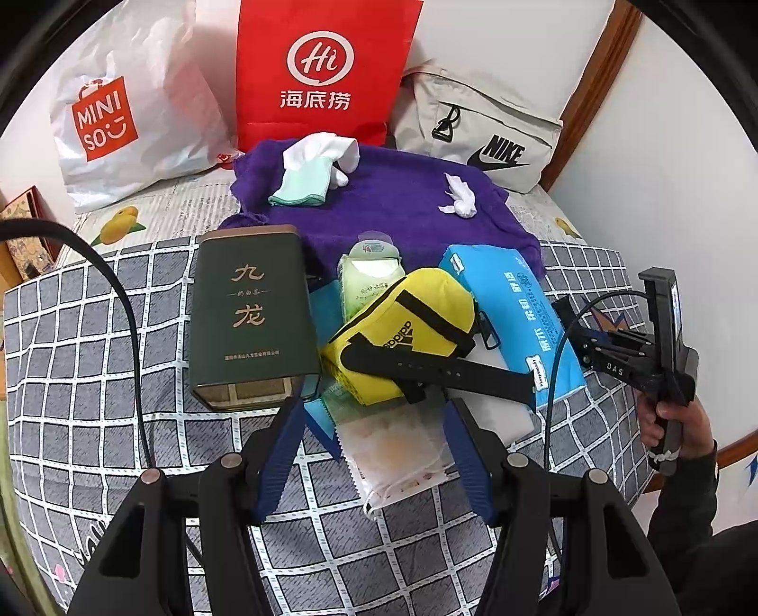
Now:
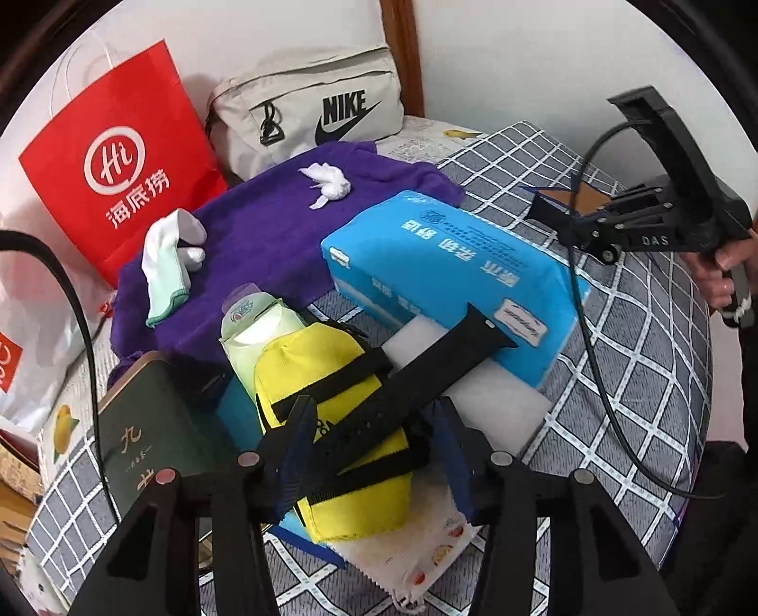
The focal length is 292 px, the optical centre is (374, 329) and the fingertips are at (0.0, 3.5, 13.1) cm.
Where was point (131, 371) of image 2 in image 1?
[267, 228]
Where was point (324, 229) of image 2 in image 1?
[444, 232]
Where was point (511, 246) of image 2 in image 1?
[556, 330]
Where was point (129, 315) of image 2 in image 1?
[259, 182]
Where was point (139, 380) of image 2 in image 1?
[277, 239]
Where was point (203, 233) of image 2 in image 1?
[354, 167]
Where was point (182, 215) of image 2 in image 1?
[354, 145]
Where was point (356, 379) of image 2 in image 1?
[448, 336]
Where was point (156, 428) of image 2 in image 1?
[281, 281]
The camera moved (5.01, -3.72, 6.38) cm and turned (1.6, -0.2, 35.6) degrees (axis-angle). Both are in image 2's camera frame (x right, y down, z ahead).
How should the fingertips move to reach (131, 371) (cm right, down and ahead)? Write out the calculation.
Same point in image 1: (267, 228)
Lens distortion: too large to triangulate
Depth by eye ≈ 13.6 cm
Right of the camera ≈ -15.4 cm
Down from the camera ≈ 2.6 cm
Offset = (right, down, depth) - fingertips = (-15.4, 2.6, 13.6) - (0.0, 3.5, 13.1) = (-15.4, -0.9, 0.5) cm
Would closing now pinch that exact spot? no
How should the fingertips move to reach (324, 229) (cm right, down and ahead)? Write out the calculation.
Same point in image 1: (444, 232)
Lens distortion: small
Without the rotation = (444, 232) rotated by (-1.6, 0.2, -35.6) degrees = (378, 218)
Shift in x = 378 - 324 = 54 px
Pixels from centre = 378 - 374 = 4 px
Depth = (focal length · move right - pixels from centre · move ahead) / shift = (292 · 5.01 - 4 · 6.38) / 54 = (1462.92 - 25.52) / 54 = 1437.4 / 54 = 26.6 cm
Right of the camera ≈ -4.7 cm
Down from the camera ≈ -9.6 cm
Offset = (right, down, depth) - fingertips = (-4.7, -9.6, 26.6) - (0.0, 3.5, 13.1) = (-4.7, -13.1, 13.5) cm
Would closing now pinch that exact spot? no
